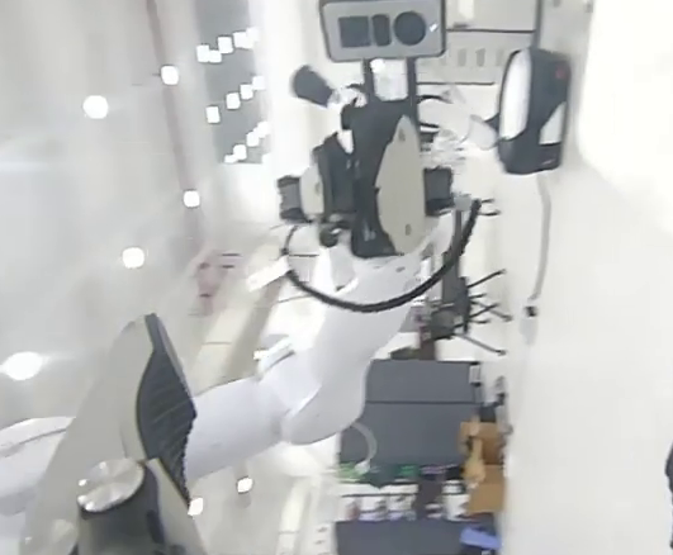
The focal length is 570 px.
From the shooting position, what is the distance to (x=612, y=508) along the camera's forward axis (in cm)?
220.6

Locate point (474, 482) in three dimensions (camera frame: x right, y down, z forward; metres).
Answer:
(1.169, 1.668, 4.479)

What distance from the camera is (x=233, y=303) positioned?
27.965ft

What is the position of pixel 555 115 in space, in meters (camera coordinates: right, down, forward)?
(1.267, -0.921, 3.021)

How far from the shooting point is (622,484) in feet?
6.912

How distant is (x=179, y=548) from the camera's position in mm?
83

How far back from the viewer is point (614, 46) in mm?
531

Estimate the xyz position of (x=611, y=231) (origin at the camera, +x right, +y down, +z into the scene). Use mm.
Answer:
(1207, -202, 2270)

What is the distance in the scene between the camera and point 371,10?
297mm

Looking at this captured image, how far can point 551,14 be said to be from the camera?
3.298m

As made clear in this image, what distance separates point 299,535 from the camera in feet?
20.902

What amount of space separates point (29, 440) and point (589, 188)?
2569mm

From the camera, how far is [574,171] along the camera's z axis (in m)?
2.796
